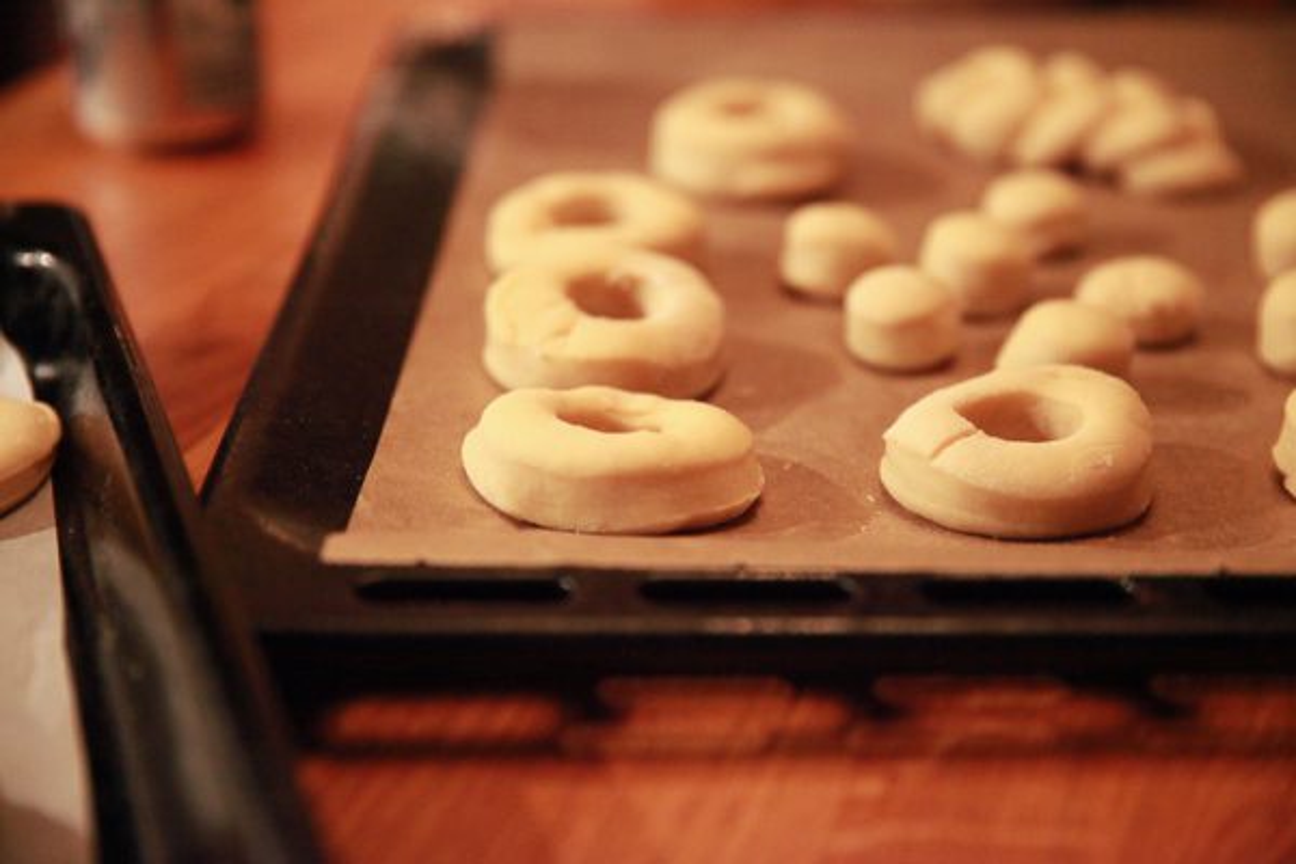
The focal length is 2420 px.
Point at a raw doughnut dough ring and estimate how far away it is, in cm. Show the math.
Position in the image: (612, 461)
Edge pixels: (463, 450), (761, 471)
Size in the image = sqrt((761 - 463)**2 + (471 - 450)**2) = 299 px
True size ~ 8.3 cm
Distance from the camera = focal length * true size / size in the image = 2420 * 8.3 / 299 = 67.2 cm
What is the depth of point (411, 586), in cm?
63.1
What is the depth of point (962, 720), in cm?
61.5
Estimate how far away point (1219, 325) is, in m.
0.831
